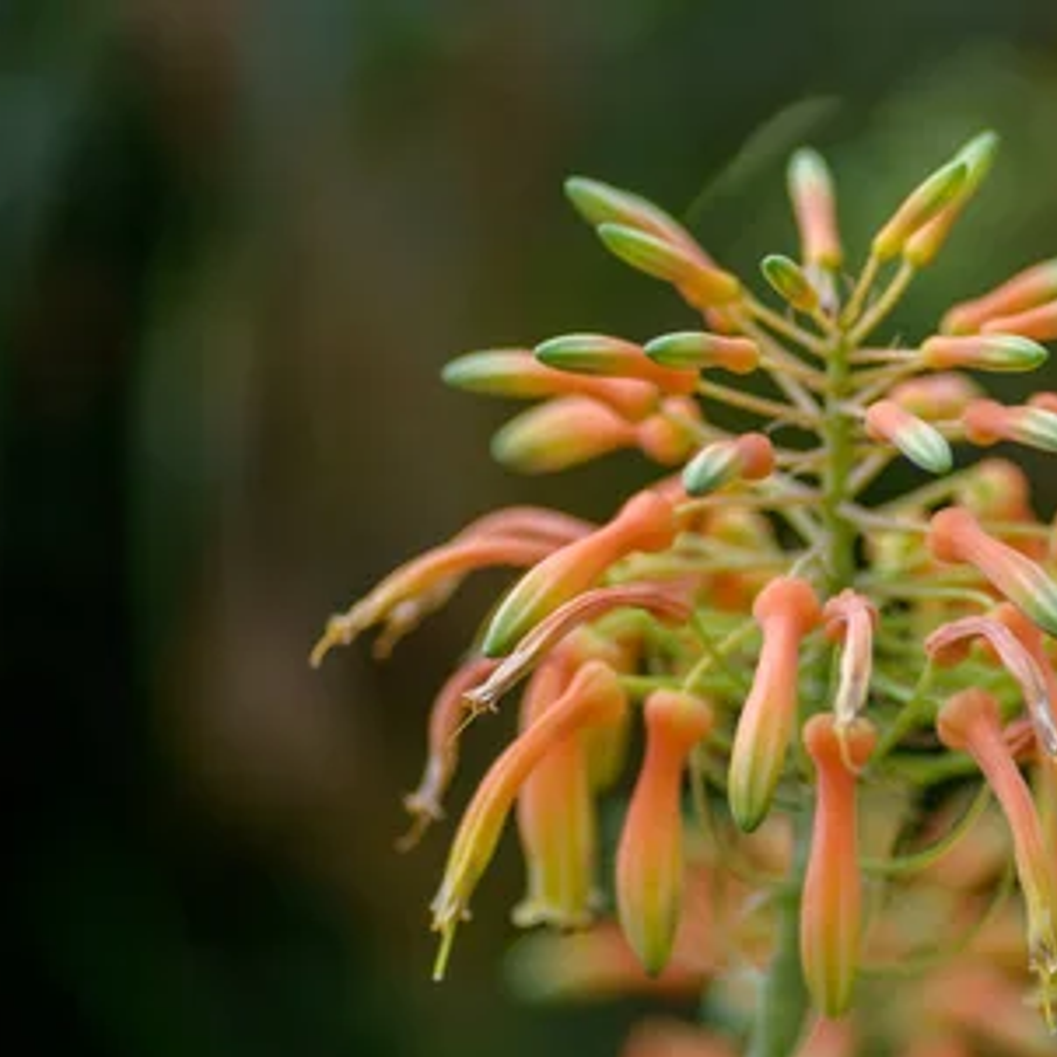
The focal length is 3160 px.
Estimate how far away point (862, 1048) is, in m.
0.464
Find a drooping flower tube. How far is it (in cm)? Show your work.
Location: (1020, 813)
Edges: (967, 691), (1051, 1013)
Apparent size = sqrt((1051 - 967)^2 + (1013 - 691)^2) = 333 px
Real size ≈ 3.5 cm
Distance = focal length * real size / apparent size = 3160 * 3.5 / 333 = 33.2 cm
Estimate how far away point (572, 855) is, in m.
0.355
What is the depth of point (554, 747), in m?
0.342
